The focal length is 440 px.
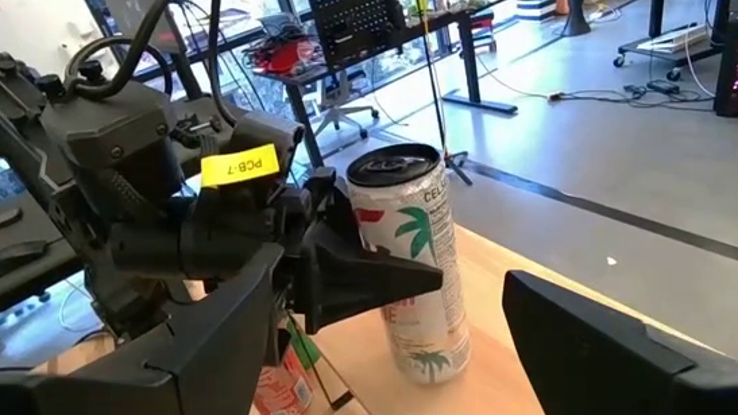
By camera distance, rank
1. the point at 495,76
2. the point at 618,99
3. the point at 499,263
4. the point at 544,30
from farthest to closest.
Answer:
the point at 544,30, the point at 495,76, the point at 618,99, the point at 499,263

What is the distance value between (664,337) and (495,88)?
375.7 cm

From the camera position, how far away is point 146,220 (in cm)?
25.4

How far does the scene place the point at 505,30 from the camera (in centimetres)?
478.5

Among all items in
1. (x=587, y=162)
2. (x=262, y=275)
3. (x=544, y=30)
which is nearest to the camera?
(x=262, y=275)

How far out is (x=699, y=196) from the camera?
1904 millimetres

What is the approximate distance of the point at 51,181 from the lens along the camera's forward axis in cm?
30.1

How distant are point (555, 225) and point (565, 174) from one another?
0.450 meters

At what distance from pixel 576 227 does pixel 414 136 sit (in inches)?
55.14

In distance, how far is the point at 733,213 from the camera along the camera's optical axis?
177.0 centimetres

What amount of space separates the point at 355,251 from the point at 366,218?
19mm

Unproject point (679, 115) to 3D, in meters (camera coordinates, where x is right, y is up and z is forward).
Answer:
(1.764, 0.526, 2.517)

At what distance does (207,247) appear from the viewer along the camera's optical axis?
9.92 inches

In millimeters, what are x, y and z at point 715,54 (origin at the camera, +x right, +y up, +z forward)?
(2215, 979, 2835)

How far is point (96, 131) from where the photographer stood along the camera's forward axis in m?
0.212

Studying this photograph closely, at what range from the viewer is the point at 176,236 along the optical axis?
257 mm

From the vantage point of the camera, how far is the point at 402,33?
2.405m

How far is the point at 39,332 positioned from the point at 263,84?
2.116 m

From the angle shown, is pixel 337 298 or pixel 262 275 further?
pixel 337 298

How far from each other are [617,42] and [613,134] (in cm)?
164.6

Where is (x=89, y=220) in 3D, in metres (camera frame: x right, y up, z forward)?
(-0.183, -0.008, 0.279)

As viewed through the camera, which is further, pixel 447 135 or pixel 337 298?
pixel 447 135

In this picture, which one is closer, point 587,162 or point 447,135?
point 587,162
